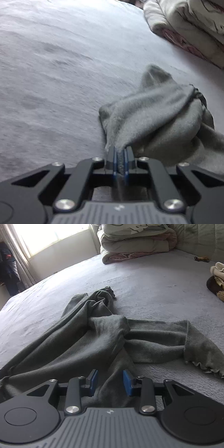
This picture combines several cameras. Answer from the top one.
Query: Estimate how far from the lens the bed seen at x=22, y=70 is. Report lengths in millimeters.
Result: ~281 millimeters
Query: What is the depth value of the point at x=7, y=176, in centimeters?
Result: ~16 centimeters
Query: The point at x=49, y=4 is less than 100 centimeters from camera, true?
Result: Yes
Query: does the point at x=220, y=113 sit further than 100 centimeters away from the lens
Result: No
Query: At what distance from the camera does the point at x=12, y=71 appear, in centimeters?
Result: ~27 centimeters
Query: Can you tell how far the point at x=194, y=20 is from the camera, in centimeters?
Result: ~73 centimeters
